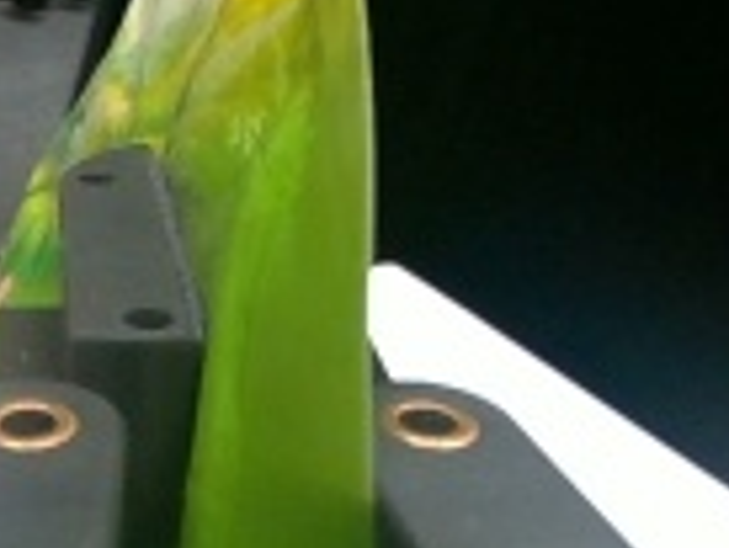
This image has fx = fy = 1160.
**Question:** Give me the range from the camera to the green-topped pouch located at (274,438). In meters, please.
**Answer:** I'd say 0.076 m.

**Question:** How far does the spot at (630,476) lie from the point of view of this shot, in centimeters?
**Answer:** 51.6 cm or so.

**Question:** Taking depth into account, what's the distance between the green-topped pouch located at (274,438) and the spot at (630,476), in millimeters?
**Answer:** The distance is about 460 mm.

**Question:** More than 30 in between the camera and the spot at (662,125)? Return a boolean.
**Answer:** True

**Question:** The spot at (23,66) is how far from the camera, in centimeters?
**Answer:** 237.5 cm or so.

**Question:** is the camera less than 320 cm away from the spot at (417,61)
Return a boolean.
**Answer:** True

